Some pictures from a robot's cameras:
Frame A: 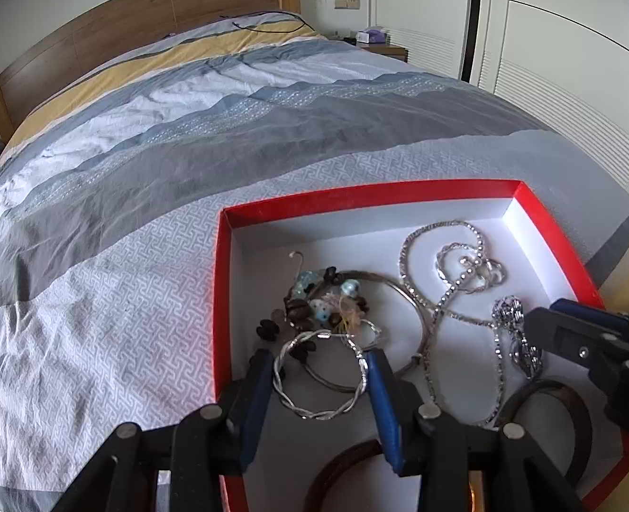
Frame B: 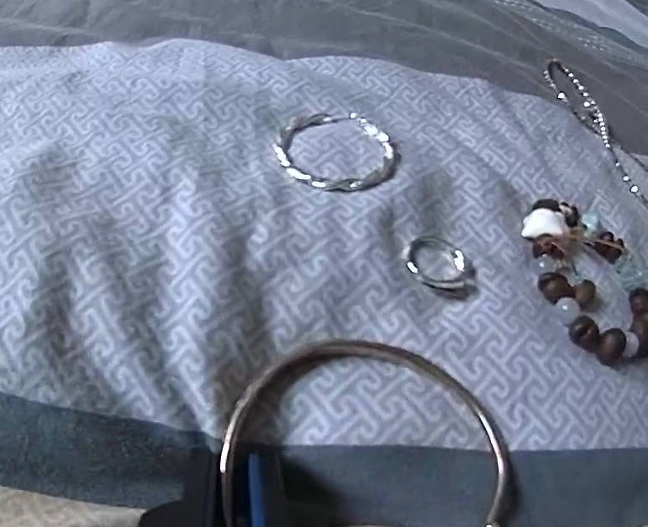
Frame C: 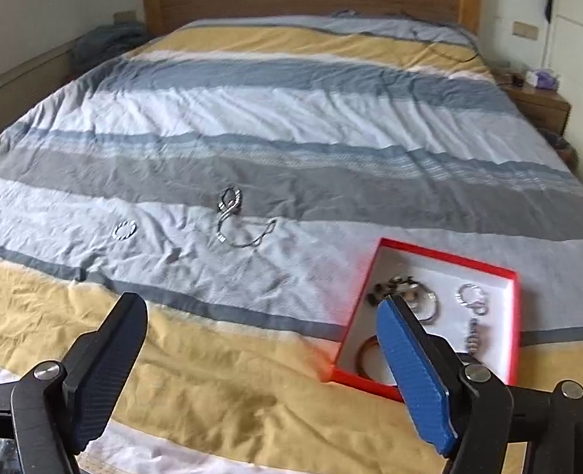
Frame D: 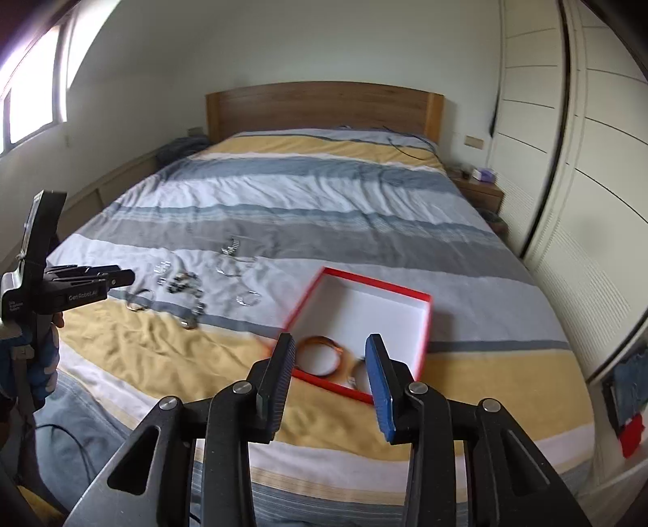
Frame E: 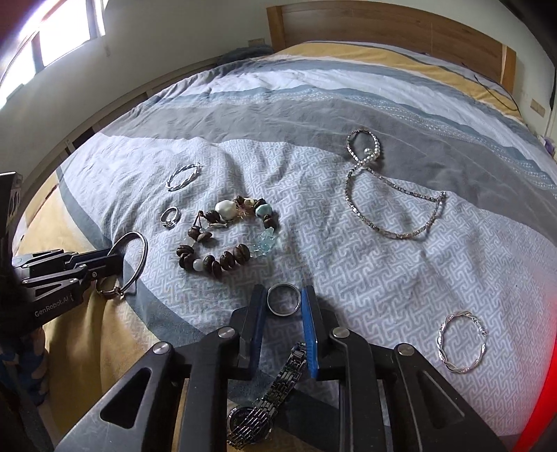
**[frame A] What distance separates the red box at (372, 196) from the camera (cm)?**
16.3

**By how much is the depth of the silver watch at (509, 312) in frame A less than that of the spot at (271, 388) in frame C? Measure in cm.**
22.8

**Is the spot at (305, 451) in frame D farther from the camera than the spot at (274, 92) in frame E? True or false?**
False

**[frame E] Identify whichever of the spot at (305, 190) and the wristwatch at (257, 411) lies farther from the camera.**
spot at (305, 190)

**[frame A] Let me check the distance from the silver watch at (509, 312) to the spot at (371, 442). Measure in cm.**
10.5

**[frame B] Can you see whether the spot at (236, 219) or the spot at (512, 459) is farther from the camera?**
spot at (236, 219)

